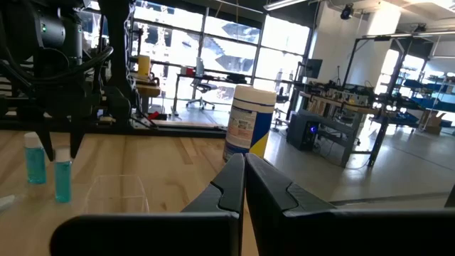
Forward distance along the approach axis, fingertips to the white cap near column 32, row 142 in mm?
244 mm

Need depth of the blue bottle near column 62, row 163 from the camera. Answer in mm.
346 mm

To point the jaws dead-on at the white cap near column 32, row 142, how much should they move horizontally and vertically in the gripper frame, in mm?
left: 327 mm, then down: 101 mm

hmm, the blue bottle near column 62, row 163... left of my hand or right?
left

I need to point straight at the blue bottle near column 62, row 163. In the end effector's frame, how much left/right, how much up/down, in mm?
left: 258 mm, then down: 120 mm

